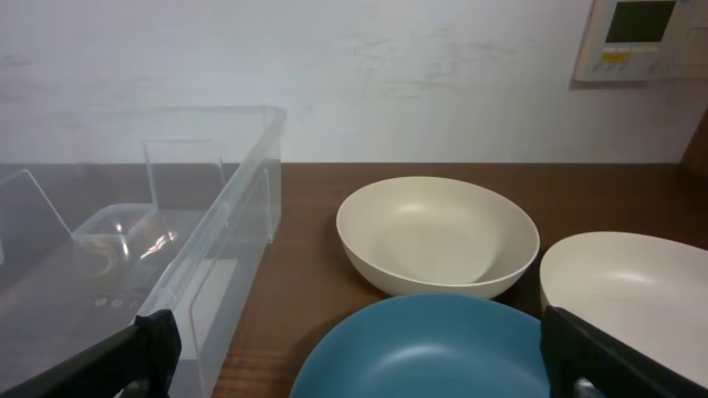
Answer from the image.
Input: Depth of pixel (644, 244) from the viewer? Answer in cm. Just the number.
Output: 34.4
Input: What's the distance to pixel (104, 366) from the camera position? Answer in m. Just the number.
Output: 0.069
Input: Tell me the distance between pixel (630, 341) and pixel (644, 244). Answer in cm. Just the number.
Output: 10.4
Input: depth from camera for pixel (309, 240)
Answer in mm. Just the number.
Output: 423
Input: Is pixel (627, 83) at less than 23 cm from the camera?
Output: no
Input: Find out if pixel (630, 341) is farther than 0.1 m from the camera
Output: yes
